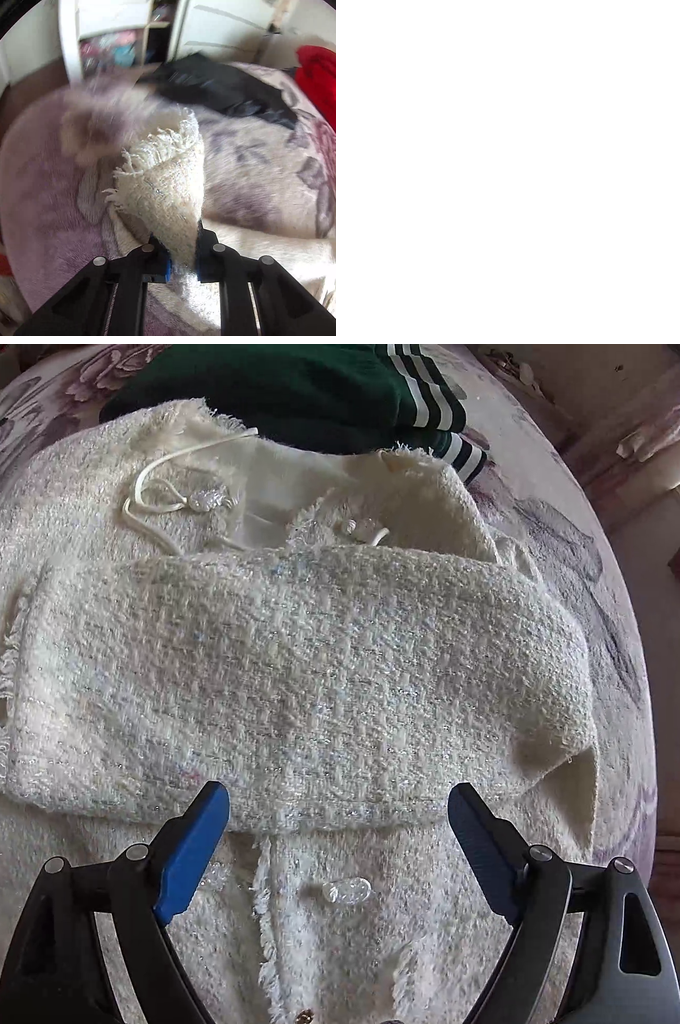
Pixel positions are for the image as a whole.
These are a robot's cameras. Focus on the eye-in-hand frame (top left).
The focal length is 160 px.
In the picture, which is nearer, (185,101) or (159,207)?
(159,207)

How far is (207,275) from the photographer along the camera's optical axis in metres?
0.06

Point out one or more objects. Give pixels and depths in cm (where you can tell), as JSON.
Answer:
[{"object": "jacket", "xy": [271, 248]}, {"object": "black garment", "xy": [221, 85], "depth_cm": 30.5}]

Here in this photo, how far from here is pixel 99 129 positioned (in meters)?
0.25

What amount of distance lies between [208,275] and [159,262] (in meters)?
0.03

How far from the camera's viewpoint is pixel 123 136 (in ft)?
0.82

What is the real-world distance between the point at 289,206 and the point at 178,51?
96.1 cm

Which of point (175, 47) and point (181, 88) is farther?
point (175, 47)

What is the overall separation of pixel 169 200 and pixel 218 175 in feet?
0.56

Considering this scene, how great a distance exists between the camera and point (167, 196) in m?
0.09

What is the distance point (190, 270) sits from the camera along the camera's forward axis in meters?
0.08

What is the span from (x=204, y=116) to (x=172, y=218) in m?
0.27

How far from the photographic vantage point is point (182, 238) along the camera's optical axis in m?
0.08

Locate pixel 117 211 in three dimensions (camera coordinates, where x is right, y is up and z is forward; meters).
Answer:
(-0.068, -0.057, 0.197)

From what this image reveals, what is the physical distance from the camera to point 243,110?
311 millimetres

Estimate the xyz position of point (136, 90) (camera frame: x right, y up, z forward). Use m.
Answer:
(-0.070, 0.166, 0.306)

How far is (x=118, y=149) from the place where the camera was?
23.9 centimetres

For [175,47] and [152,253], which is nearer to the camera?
[152,253]
